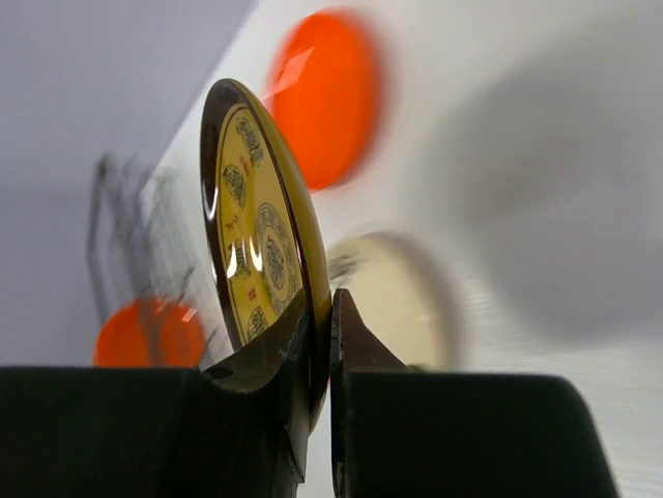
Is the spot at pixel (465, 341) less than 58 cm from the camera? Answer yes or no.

Yes.

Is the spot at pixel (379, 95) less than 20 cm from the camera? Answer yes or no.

No.

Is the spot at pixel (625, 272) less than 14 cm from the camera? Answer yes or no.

No.

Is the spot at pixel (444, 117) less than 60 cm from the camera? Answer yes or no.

Yes.

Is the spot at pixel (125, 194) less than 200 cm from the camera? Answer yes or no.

Yes.

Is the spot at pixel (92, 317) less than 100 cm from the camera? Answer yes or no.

Yes.

